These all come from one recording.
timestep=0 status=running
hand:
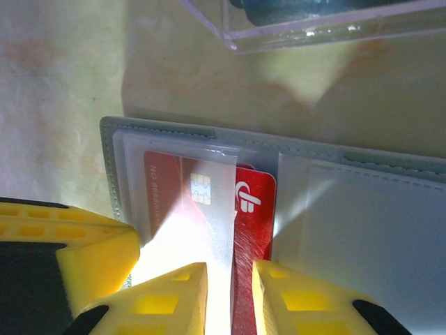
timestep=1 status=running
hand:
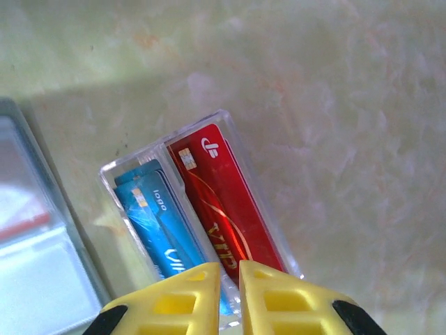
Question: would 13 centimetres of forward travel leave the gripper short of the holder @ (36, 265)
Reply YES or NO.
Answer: NO

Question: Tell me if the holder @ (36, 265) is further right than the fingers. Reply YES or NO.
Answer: NO

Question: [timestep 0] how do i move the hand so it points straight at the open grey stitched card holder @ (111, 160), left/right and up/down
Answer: 5.4 centimetres left, 2.3 centimetres up

